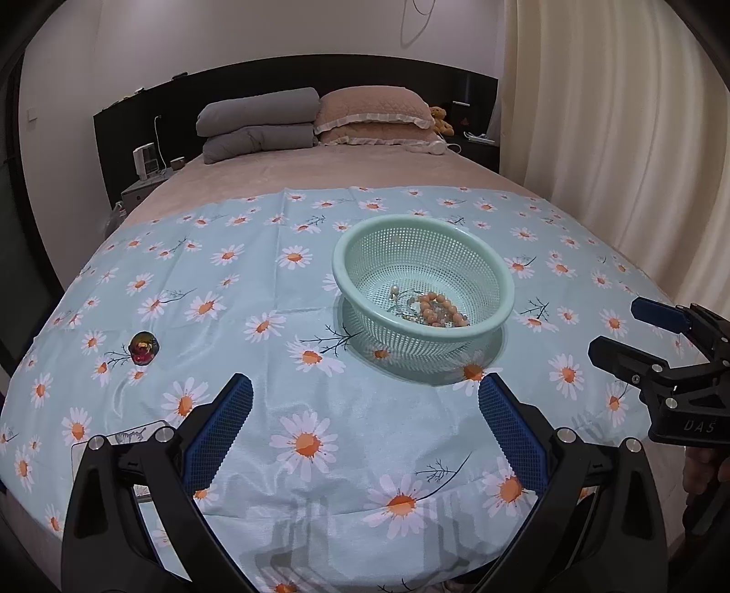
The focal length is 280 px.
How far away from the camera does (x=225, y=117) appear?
104.8 centimetres

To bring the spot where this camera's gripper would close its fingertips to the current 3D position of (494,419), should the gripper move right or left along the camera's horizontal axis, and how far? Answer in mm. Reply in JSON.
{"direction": "right", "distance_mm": 49}

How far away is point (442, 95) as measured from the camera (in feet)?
5.104

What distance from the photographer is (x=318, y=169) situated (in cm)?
87.2

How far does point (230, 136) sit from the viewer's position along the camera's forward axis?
112.0 centimetres

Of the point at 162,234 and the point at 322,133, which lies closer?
the point at 162,234

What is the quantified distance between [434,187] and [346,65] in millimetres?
1315

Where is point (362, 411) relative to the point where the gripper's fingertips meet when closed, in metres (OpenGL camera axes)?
(-0.001, -0.070, -0.111)

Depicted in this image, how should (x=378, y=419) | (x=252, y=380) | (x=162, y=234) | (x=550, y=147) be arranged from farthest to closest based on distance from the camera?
(x=550, y=147), (x=162, y=234), (x=252, y=380), (x=378, y=419)

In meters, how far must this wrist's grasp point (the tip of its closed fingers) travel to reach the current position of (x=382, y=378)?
0.148

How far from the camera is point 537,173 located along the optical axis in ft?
4.345

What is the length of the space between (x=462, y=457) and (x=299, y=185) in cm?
74.0

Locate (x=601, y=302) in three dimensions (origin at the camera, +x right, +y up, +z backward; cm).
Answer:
(42.2, -1.1, -36.7)

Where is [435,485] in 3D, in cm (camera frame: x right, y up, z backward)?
(6.1, -16.0, -19.3)

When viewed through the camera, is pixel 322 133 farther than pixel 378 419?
Yes

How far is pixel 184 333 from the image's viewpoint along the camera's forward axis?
0.988 feet

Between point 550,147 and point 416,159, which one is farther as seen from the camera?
point 550,147

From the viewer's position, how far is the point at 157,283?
14.89 inches

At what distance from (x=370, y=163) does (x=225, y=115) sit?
807mm

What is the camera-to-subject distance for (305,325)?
323mm

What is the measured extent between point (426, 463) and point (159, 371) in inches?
11.85

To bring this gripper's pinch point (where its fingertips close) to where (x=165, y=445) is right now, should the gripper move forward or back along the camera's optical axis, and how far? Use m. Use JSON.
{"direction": "back", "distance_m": 0.076}

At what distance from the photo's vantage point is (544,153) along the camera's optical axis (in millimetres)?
1222

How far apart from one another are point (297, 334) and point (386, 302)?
0.394 ft

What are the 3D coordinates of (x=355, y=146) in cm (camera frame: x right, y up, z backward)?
(-4.4, 76.3, -128.7)

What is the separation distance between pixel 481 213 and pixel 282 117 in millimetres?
1108

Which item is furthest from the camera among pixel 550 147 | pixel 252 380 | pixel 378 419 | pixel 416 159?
pixel 550 147
